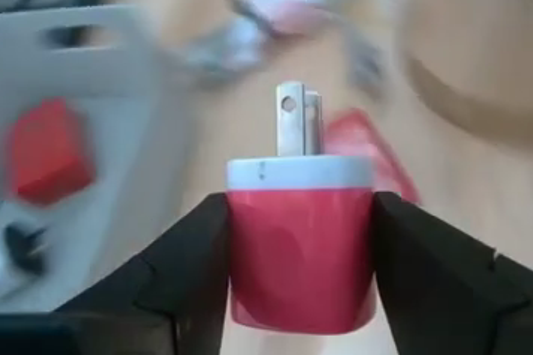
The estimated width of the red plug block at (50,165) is 5.2 centimetres.
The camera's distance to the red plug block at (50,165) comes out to 29.6 centimetres.
